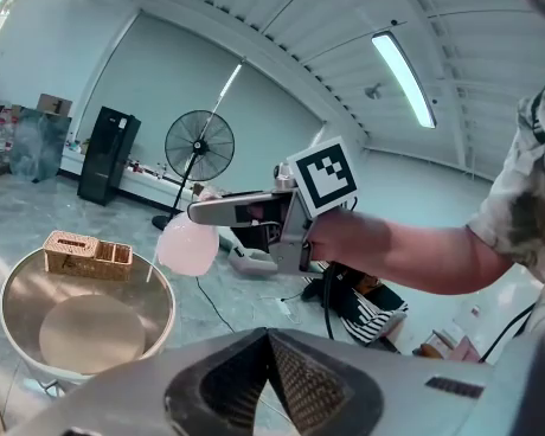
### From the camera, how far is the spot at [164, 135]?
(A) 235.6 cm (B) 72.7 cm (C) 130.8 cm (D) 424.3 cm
A

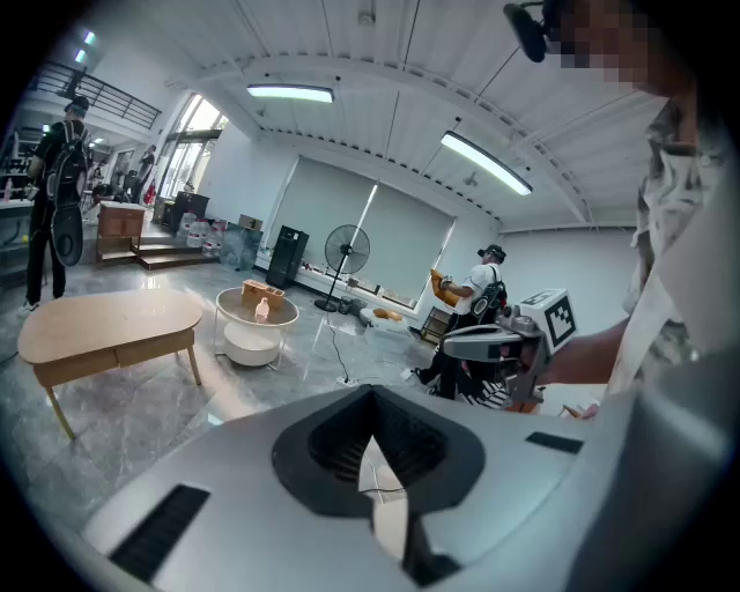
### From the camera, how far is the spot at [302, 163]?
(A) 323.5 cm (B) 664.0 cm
A

